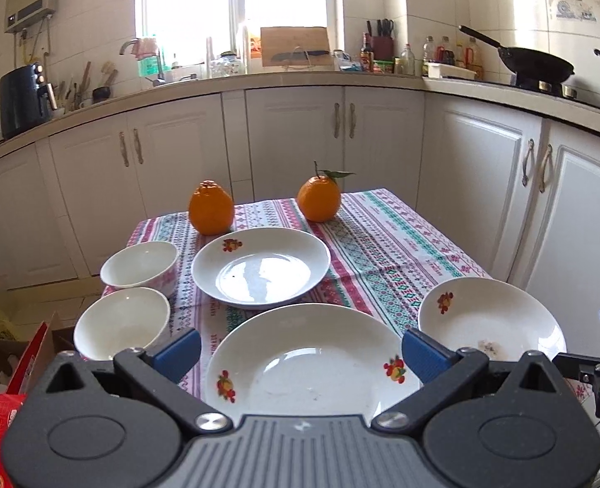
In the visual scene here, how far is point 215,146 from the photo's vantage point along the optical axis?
1099 millimetres

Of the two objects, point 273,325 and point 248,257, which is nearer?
point 273,325

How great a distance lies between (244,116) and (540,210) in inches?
41.09

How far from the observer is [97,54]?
1.12 meters

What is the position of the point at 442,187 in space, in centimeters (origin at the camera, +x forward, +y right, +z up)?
(117.9, 59.5, 24.0)

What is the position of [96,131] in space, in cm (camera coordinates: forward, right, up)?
(94.0, -77.7, 44.1)

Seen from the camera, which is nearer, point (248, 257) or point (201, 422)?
point (201, 422)

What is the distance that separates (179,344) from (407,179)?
1.38 metres

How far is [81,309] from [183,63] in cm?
133.1

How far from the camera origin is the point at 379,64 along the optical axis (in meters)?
1.35

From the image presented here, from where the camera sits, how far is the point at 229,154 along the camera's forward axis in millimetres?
1128

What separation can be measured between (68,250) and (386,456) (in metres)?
1.52

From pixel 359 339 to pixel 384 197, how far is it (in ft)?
1.44

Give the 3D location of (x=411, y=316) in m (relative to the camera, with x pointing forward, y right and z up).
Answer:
(0.339, 0.131, -0.085)

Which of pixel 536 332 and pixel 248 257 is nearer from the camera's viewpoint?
pixel 536 332

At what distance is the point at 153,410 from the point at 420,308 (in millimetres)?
293

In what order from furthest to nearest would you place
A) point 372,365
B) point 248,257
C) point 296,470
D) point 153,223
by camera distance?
1. point 153,223
2. point 248,257
3. point 372,365
4. point 296,470

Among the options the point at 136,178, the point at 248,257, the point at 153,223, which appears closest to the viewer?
the point at 248,257

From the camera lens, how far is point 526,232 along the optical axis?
0.77 meters

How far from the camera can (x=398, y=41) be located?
51.08 inches

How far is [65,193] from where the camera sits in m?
1.01

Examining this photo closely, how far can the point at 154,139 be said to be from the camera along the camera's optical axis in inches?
40.40

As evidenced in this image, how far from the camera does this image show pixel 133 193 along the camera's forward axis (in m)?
1.10
